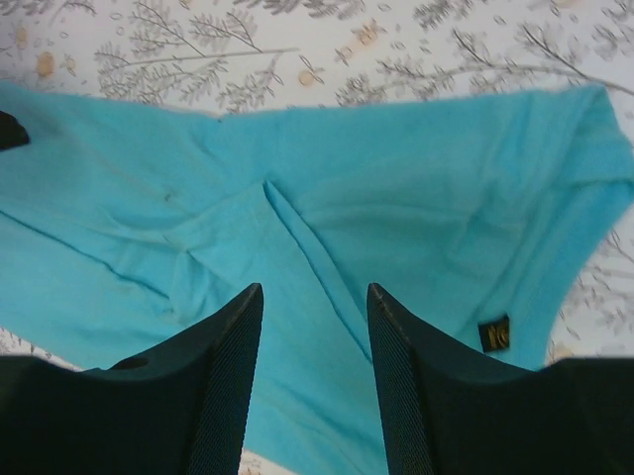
Turning the image 90 degrees counterclockwise, in which half would the teal fabric at x=470, y=205 land, bottom or top?
[A] bottom
[B] top

[B] top

Assuming x increases rightward, does the small black label at x=493, y=332 have a smaller x-coordinate than the image's centre pixel?
[A] yes
[B] no

[B] no

